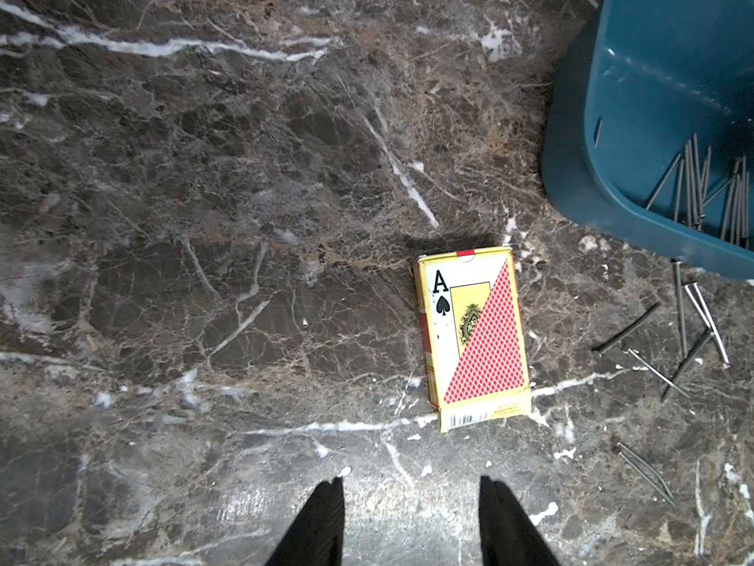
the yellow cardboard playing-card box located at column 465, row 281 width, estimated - 6.8 cm.
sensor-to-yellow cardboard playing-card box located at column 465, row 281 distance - 22.6 cm.
